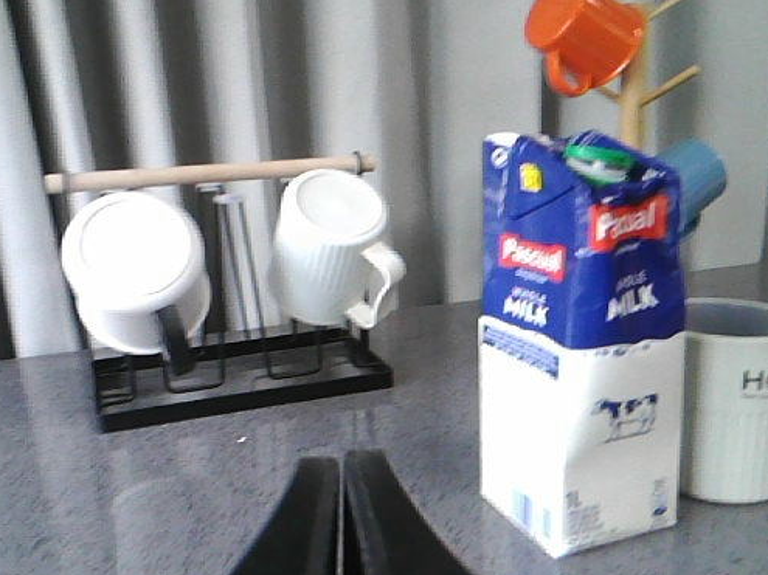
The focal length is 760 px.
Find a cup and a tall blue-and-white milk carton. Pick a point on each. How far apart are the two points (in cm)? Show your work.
Cup: pixel (751, 349), depth ≈ 38.0 cm
Tall blue-and-white milk carton: pixel (582, 306), depth ≈ 32.9 cm
Difference across the image ≈ 10.0 cm
Depth difference = 38.0 - 32.9 = 5.1 cm
Straight-line distance = √(difference across the image² + depth difference²) = √(10.0² + 5.1²) = 11.2 cm
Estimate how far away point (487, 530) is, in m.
0.393
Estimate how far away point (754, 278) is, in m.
0.879
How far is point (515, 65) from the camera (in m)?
0.774
